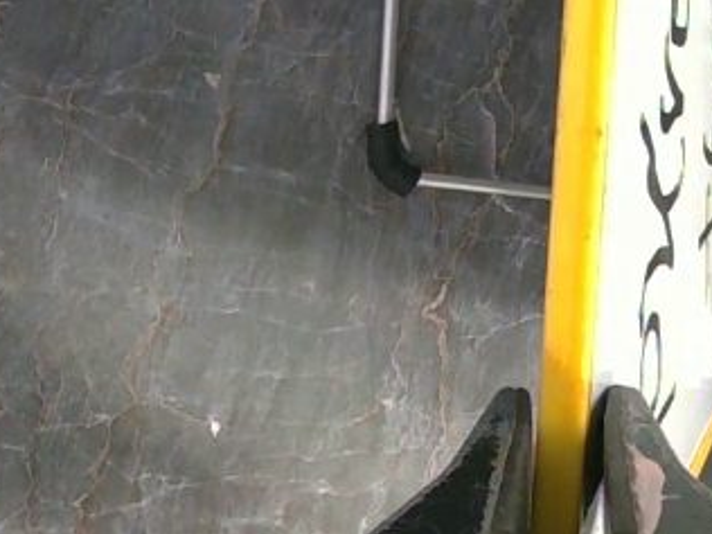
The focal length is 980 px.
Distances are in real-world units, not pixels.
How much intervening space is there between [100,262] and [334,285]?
0.232ft

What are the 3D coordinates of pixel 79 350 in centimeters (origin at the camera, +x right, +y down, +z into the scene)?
(-7.6, 2.4, 30.2)

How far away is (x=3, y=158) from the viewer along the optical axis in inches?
11.37

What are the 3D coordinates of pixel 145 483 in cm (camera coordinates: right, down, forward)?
(-6.1, 6.5, 31.3)

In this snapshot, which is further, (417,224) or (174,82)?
(417,224)

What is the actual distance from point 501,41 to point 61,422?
0.185 m

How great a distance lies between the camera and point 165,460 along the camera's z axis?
31.5 centimetres

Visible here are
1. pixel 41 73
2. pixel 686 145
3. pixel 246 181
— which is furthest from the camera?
pixel 246 181

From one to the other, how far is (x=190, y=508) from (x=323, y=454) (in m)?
0.044

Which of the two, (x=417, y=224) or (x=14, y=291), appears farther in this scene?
(x=417, y=224)

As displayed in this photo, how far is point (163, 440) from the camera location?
1.029 ft

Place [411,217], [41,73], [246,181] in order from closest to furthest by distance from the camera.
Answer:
1. [41,73]
2. [246,181]
3. [411,217]

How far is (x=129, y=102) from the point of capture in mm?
298

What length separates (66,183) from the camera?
0.968 feet

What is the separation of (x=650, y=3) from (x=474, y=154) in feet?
0.684

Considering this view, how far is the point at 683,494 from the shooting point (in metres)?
0.095

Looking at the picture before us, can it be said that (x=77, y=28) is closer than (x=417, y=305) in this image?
Yes

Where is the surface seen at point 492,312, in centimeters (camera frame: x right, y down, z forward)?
(5.0, 1.6, 35.3)

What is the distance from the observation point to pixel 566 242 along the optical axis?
0.120 metres

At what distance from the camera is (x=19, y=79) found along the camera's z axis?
0.288m

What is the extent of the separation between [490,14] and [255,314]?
12.9 cm

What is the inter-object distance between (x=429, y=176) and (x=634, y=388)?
0.677 ft

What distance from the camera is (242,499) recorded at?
325 mm
